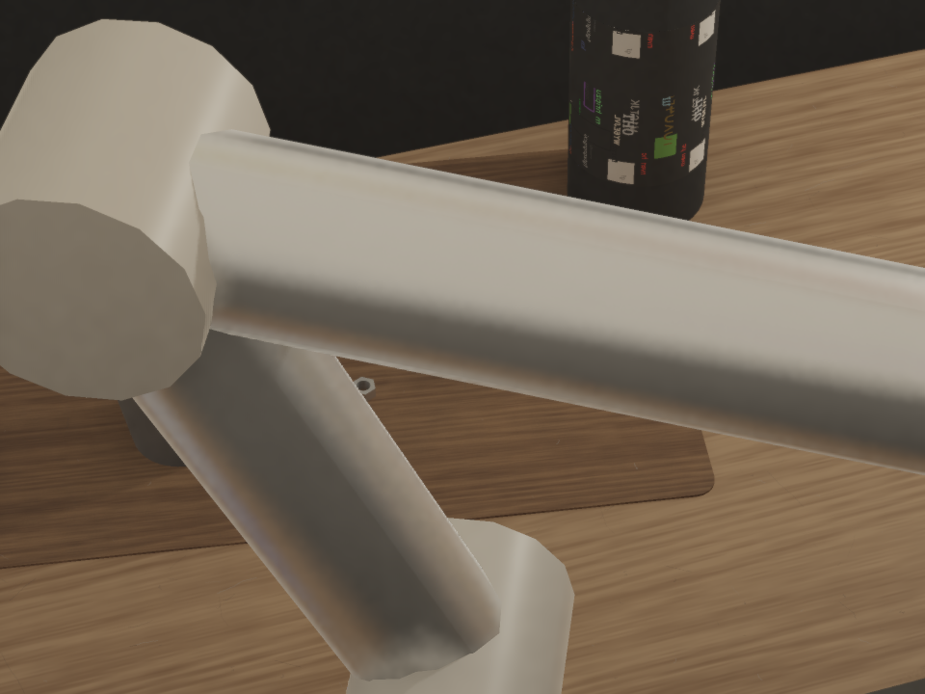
Input: in the picture how much farther away the nut located at (x=367, y=386) is than pixel (x=250, y=146)
Output: With pixel (x=250, y=146) set to zero depth, the nut located at (x=367, y=386) sits at 50.9cm.
Input: Estimate how far from the lens pixel (x=722, y=286) is.
Output: The z-distance from the camera to pixel (x=722, y=286) is 62.9cm.
Input: Measure how much further back pixel (x=762, y=99) is relative to pixel (x=630, y=48).
Output: The range offset of pixel (x=762, y=99) beyond pixel (x=630, y=48) is 19.8cm.
Input: Where along the depth axis is pixel (x=125, y=419), counting from the camera?
Output: Pixel (x=125, y=419) has a depth from the camera of 110.8cm.
Input: Estimate the distance between the camera and pixel (x=135, y=418).
Output: From the viewpoint of this photo, pixel (x=135, y=418) is 109.1cm away.
Input: what depth is pixel (x=697, y=206) at
Output: Measured from the camera, pixel (x=697, y=206) is 125.7cm away.
